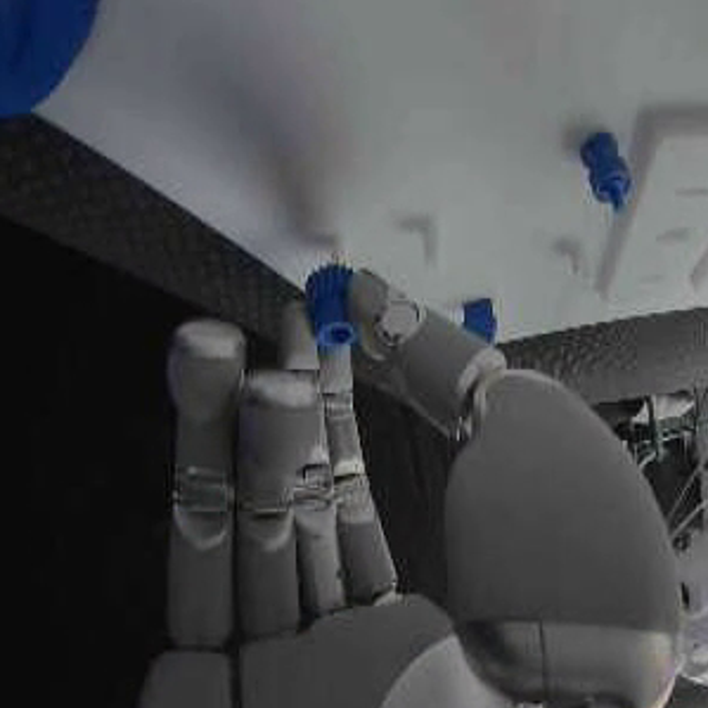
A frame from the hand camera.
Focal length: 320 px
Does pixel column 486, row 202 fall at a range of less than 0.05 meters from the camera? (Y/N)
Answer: N
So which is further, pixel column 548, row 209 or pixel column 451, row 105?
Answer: pixel column 548, row 209
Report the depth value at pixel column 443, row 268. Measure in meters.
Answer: 0.161
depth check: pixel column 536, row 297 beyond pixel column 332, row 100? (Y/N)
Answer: Y
